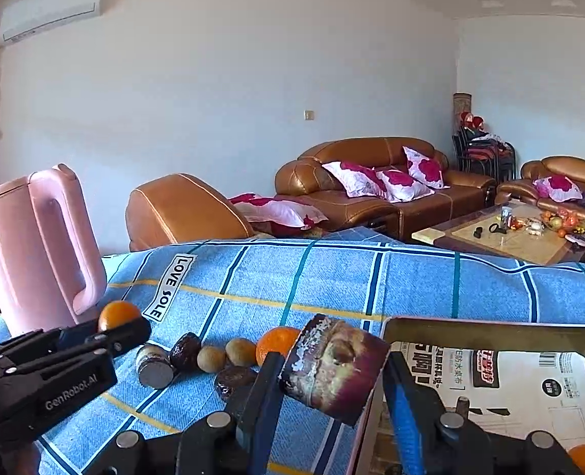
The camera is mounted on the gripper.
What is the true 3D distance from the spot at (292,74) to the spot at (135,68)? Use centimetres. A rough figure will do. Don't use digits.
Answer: one hundred thirty-one centimetres
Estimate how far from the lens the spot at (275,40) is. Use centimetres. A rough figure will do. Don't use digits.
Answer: two hundred thirty-two centimetres
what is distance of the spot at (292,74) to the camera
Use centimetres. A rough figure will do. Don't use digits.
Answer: two hundred forty-eight centimetres
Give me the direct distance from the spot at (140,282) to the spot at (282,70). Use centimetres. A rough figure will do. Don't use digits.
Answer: two hundred fifty-three centimetres
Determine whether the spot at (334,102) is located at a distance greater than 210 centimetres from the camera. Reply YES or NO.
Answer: YES
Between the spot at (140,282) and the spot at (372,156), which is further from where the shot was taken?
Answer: the spot at (372,156)
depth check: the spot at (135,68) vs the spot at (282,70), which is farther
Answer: the spot at (282,70)
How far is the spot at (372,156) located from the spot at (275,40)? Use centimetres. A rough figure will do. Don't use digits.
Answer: one hundred thirty-seven centimetres
